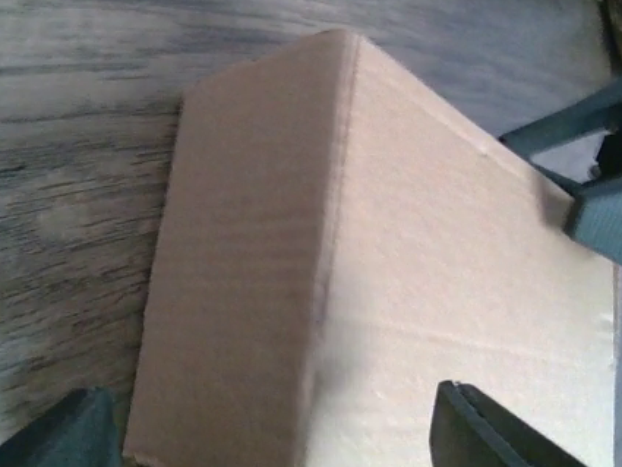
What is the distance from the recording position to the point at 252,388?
0.340 feet

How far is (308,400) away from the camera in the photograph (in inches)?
3.83

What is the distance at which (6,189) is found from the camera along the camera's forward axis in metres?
0.112

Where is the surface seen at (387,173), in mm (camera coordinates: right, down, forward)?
(15, -12, 117)

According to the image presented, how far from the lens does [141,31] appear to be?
137 mm

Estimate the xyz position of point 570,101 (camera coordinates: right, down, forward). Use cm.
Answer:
(16.4, -8.4, 37.2)

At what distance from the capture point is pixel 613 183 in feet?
0.577

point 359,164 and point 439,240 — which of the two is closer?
point 359,164

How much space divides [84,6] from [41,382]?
8.4 cm

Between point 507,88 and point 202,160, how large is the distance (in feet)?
0.723

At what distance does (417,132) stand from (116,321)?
0.263 feet

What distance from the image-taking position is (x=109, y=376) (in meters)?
0.128

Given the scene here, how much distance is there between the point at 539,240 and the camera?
0.177 meters

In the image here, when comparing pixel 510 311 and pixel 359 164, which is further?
pixel 510 311

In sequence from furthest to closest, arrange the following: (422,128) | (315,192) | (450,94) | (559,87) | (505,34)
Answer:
(559,87), (505,34), (450,94), (422,128), (315,192)

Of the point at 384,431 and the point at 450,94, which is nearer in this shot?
the point at 384,431

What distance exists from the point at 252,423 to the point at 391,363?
0.031m

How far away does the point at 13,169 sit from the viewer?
11.3cm

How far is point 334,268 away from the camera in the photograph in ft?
0.337

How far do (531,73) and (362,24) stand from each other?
0.526 ft

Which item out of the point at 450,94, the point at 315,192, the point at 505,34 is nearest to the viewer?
the point at 315,192

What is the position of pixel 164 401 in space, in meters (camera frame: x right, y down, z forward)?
(-0.031, 0.035, 0.120)

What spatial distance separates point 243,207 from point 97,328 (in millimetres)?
45
